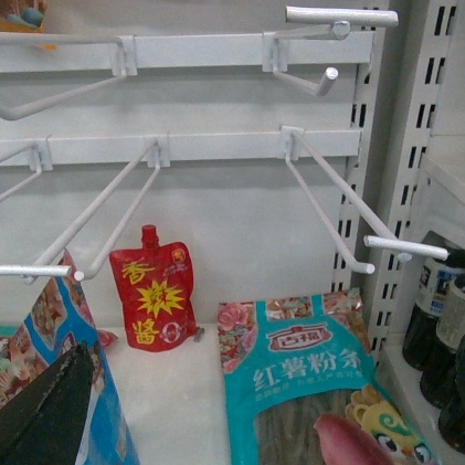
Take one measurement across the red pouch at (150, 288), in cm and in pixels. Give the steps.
Actual span ~ 9.3 cm
Endpoints: (119, 295), (193, 279)
Span in pixels = sqrt((193 - 119)**2 + (295 - 279)**2) = 76 px
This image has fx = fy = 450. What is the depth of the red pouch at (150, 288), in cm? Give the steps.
Depth = focal length * actual span / span in pixels = 450 * 9.3 / 76 = 55.1 cm
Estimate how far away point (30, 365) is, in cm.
28.7
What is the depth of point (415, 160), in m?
0.541
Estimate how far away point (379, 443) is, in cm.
41.0
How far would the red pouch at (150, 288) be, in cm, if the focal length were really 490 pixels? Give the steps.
Depth = focal length * actual span / span in pixels = 490 * 9.3 / 76 = 60.0 cm
